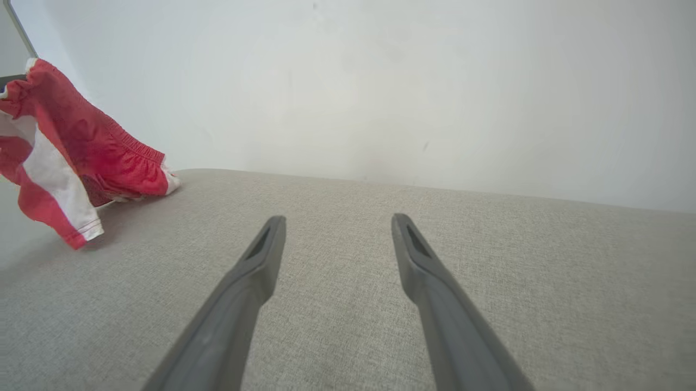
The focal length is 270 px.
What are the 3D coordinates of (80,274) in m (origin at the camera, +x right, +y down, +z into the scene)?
(-0.256, 0.077, 0.247)

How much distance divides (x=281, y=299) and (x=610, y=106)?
1.489 ft

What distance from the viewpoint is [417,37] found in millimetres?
388

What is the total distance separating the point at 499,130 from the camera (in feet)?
1.308

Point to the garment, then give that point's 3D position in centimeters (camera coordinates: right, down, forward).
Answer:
(82, 135), at (-32.0, -7.3, 31.2)

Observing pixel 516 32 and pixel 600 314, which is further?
pixel 516 32

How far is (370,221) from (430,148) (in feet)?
0.831

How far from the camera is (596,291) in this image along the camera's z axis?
0.534 feet

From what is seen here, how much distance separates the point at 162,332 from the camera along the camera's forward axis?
17.6 centimetres

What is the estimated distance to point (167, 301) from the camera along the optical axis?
0.654 feet

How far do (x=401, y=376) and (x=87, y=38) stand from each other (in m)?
1.152

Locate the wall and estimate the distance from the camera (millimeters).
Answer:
(380,82), 441 millimeters

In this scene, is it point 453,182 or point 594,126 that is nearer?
point 594,126

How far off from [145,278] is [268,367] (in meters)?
0.154

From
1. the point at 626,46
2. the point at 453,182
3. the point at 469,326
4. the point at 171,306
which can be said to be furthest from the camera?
the point at 453,182

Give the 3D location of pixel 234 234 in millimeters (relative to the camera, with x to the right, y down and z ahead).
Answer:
(-110, 40, 266)

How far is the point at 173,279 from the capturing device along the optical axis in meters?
0.219

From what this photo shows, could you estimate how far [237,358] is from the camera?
0.064 m

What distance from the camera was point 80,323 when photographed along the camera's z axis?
193mm
